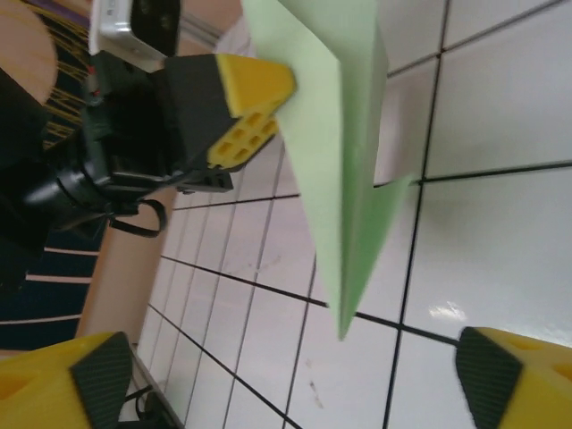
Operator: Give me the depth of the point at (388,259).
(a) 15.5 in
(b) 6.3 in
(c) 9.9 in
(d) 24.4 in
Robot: c
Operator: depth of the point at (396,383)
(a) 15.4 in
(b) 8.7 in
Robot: b
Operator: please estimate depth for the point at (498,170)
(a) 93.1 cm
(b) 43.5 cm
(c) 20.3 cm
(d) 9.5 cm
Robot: c
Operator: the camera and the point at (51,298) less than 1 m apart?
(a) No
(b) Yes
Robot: b
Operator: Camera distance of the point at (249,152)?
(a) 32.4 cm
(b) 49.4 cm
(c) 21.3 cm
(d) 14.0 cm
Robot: c
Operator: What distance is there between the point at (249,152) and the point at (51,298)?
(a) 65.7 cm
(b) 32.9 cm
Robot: a
